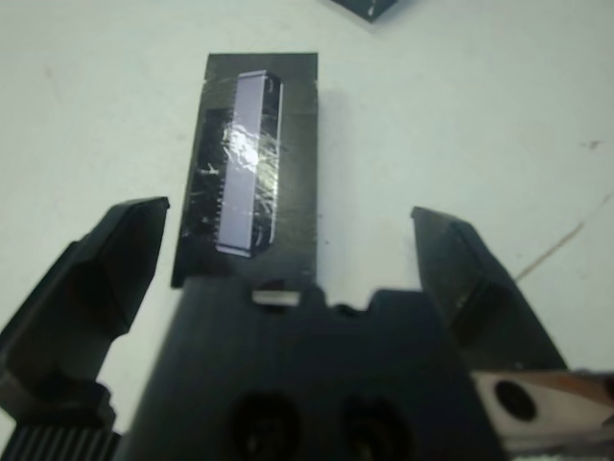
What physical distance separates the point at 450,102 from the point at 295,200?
108 mm

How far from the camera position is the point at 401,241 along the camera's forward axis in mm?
127

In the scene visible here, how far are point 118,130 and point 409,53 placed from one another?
0.171 meters

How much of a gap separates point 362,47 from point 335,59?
0.018 m

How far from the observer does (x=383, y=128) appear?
5.80 inches

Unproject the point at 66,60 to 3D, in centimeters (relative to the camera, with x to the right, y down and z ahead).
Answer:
(-14.3, -11.0, 17.8)

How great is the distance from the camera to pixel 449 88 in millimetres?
152

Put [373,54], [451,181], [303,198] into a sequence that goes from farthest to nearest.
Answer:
[373,54] > [451,181] > [303,198]

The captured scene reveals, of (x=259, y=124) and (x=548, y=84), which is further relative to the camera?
(x=548, y=84)

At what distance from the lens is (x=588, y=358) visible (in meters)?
0.106

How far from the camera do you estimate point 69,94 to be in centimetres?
17.0

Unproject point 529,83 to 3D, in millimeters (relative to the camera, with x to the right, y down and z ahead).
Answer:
(129, -80, 150)

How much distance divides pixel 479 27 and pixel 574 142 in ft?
0.286

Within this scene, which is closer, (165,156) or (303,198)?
(303,198)

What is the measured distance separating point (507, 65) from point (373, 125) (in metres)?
0.085

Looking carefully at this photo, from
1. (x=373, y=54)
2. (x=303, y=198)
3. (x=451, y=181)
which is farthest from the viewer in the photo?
(x=373, y=54)

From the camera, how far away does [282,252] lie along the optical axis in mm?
102

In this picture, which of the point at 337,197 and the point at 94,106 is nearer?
the point at 337,197

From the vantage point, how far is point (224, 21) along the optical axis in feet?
0.581

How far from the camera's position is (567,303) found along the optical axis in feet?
0.371

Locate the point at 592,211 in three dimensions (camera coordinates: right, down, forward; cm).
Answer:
(13.7, -0.9, 12.5)

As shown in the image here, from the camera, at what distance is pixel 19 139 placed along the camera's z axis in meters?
0.162

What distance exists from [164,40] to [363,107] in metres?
0.131
